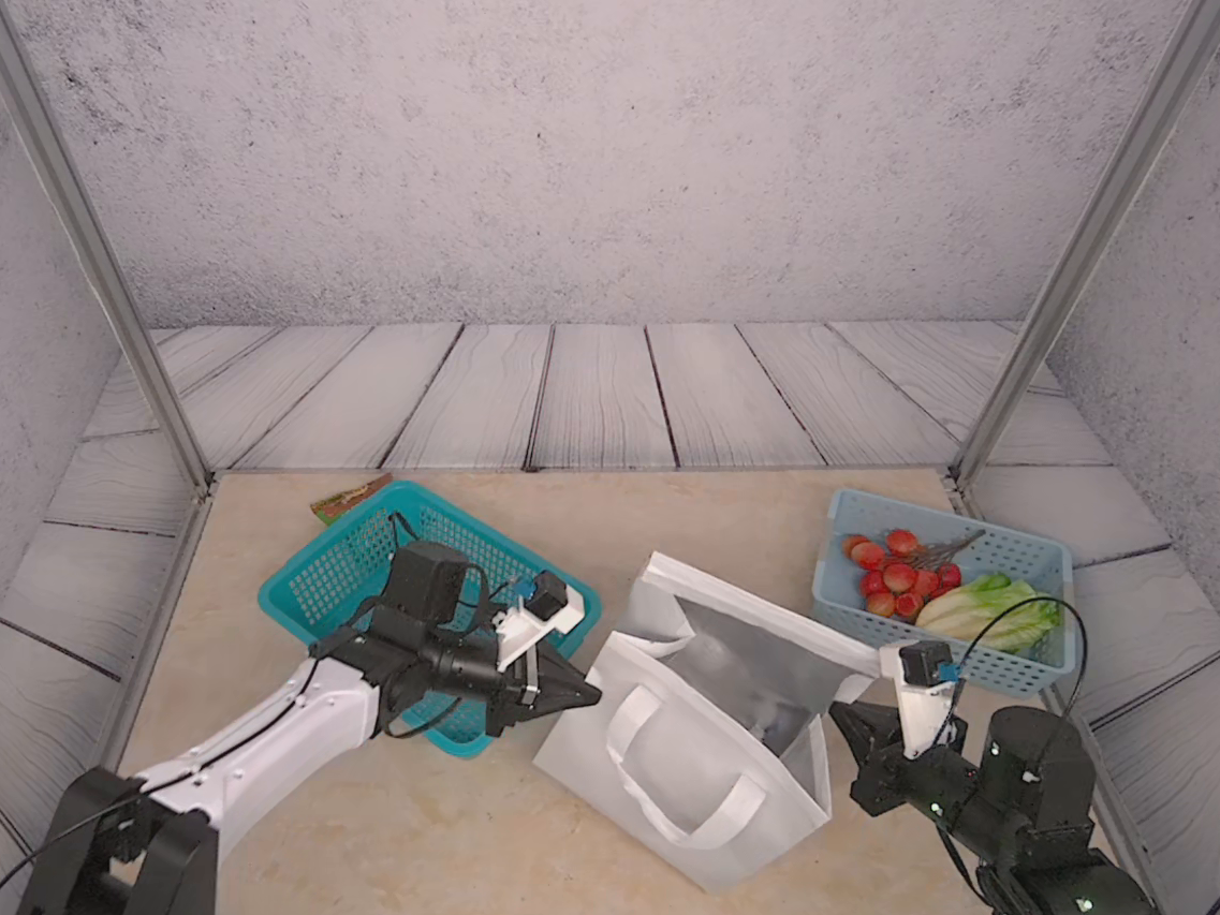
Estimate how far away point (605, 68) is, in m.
0.848
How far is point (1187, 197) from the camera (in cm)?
84.8
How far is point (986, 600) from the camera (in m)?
1.016
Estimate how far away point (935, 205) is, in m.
0.958
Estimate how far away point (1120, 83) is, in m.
0.855
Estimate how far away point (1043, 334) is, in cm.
105.6
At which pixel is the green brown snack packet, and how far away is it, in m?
(326, 508), 1.175 m
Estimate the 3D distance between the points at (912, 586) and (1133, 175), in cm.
51.9
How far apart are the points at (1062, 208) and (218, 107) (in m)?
0.972
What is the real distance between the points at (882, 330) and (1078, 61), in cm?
34.6
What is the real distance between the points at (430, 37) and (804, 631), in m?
0.694
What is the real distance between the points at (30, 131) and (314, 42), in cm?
31.9
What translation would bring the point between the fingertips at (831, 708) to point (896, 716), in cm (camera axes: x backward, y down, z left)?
10.4, -1.7, -1.6
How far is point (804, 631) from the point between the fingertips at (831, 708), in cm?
10.7
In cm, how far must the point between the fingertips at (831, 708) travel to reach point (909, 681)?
12.1
